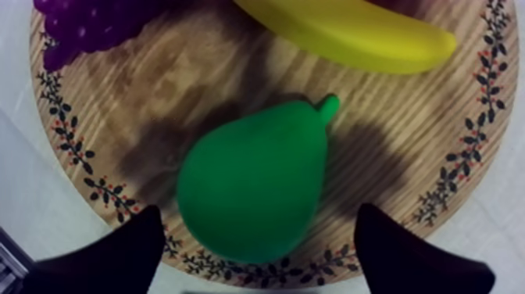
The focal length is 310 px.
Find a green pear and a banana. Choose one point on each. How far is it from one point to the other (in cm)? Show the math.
Green pear: at (254, 191), depth ≈ 11.7 cm
Banana: at (351, 36), depth ≈ 11.3 cm
Offset across the image ≈ 7.3 cm
Depth offset = 11.7 − 11.3 = 0.4 cm
Total distance = √(offset across the image² + depth offset²) = √(7.3² + 0.4²) = 7.3 cm
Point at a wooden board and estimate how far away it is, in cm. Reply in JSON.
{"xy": [156, 85], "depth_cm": 15.5}
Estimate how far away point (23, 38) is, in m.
0.15
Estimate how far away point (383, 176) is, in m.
0.16
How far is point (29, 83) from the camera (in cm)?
15.8
